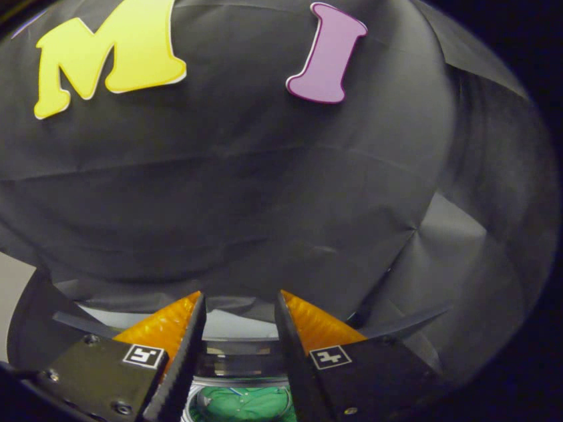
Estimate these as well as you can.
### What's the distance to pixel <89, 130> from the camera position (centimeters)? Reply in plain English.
It's roughly 26.4 centimeters from the lens.

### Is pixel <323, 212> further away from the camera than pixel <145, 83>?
Yes

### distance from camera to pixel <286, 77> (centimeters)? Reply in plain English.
Close to 32.0 centimeters.

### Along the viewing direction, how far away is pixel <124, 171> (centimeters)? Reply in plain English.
36.0 centimeters.

